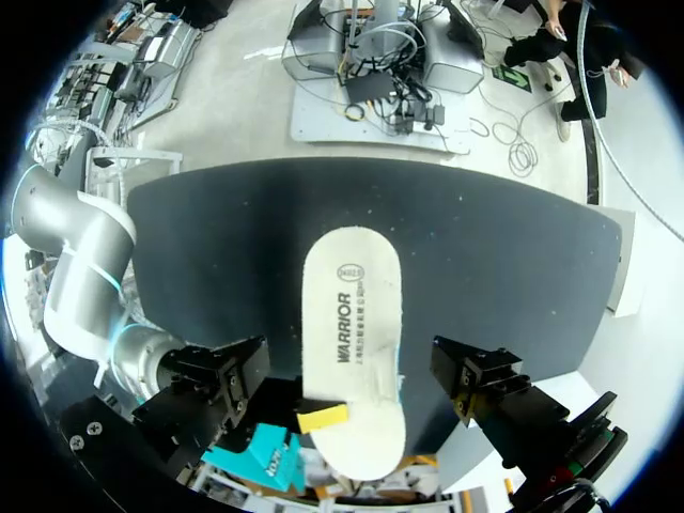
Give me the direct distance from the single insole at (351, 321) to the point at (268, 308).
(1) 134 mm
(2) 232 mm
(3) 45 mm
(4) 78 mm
2
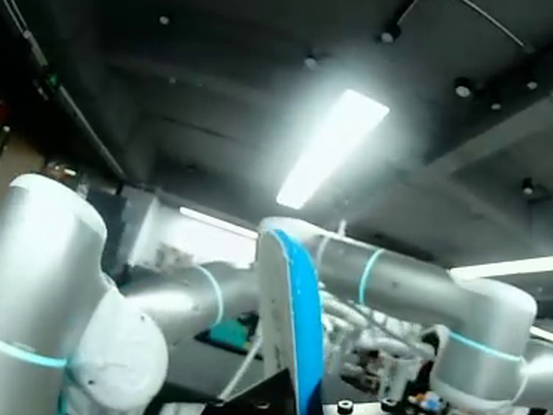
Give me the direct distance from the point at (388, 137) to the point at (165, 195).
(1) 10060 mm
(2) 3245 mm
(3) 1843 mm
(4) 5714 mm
2
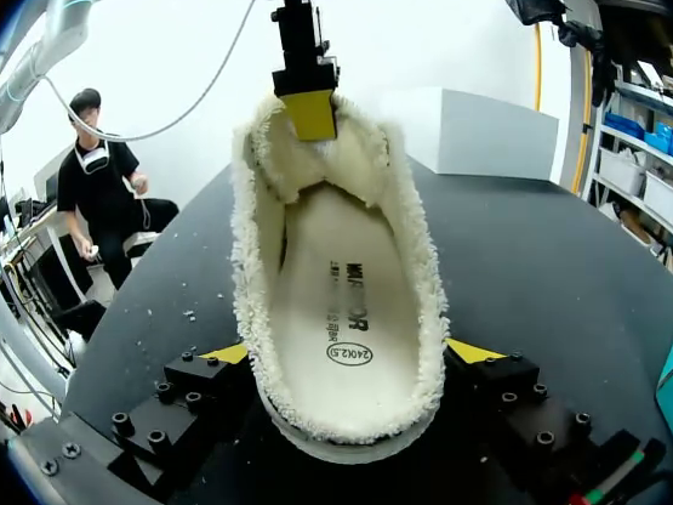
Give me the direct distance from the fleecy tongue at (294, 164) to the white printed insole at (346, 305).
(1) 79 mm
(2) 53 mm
1
